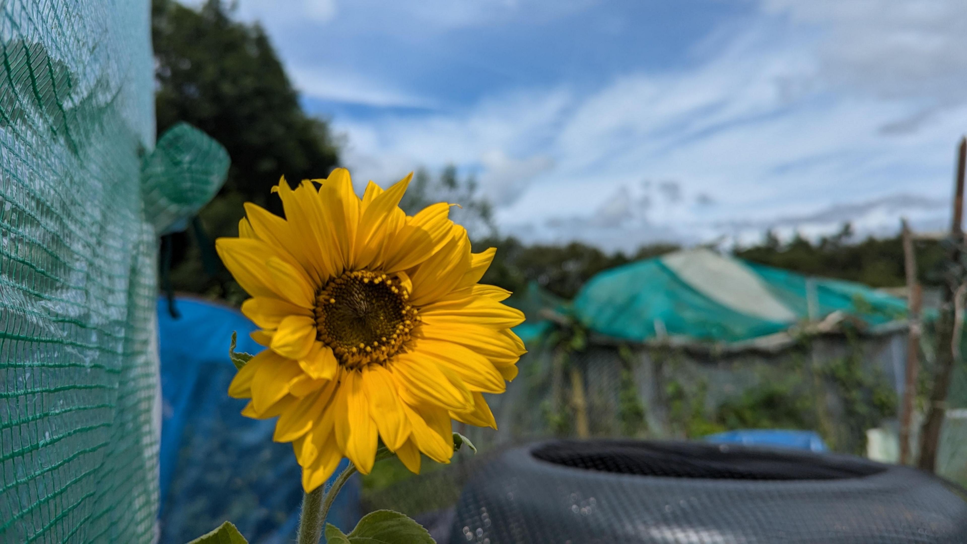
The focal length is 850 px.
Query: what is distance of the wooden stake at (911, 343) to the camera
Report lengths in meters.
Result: 3.499m.
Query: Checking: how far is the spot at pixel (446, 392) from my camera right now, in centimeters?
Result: 99.5cm.
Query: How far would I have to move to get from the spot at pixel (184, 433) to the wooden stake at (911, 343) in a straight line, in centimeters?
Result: 287.1cm.
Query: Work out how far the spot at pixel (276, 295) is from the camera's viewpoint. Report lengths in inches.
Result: 38.9in.
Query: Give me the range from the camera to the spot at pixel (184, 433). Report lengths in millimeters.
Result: 2063mm.
